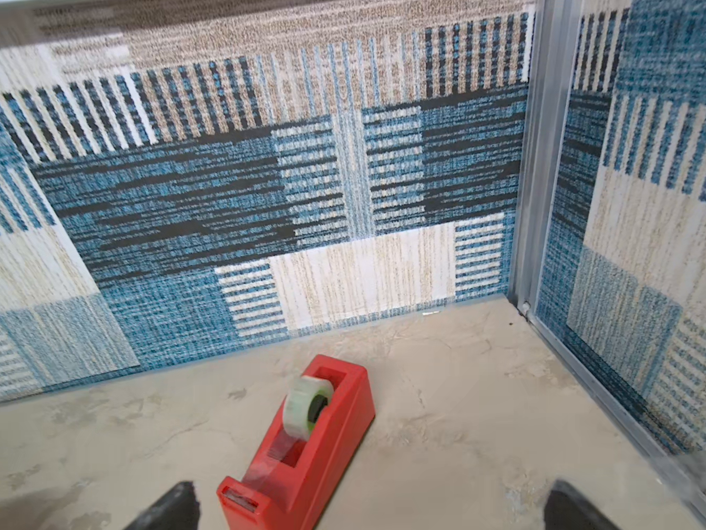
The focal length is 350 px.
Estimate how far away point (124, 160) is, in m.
0.384
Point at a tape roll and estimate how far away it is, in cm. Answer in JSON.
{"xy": [309, 394], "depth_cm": 30.0}
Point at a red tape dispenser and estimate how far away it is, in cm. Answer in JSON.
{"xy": [274, 503], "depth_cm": 24.9}
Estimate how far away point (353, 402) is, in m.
0.323
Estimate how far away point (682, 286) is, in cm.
30.4
